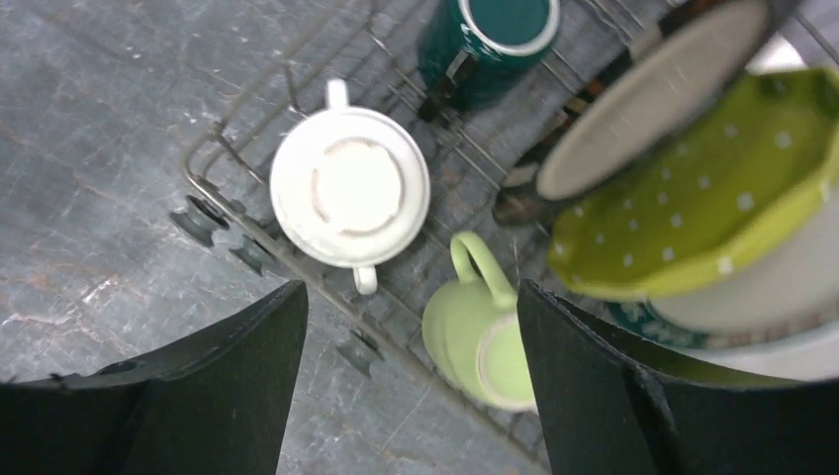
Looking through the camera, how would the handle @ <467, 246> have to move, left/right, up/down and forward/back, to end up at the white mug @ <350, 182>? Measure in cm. left 7.6 centimeters, then up 4.1 centimeters, then back 1.9 centimeters
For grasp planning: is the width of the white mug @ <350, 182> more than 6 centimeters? yes
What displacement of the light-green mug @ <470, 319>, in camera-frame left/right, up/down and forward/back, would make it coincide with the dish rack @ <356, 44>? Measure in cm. left 8.2 centimeters, then up 20.8 centimeters, then forward 8.8 centimeters
